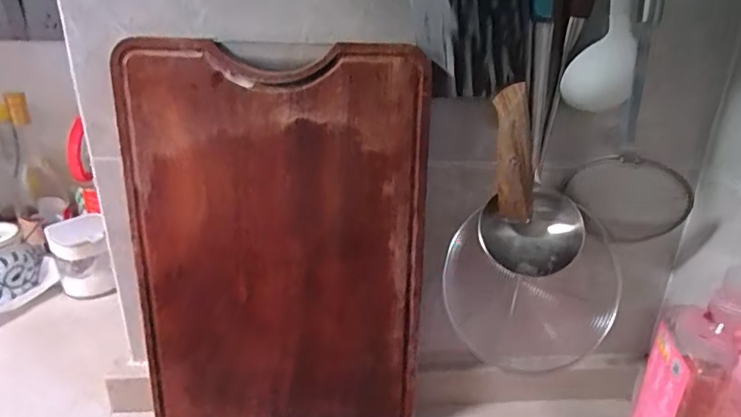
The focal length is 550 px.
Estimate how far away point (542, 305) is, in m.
0.571
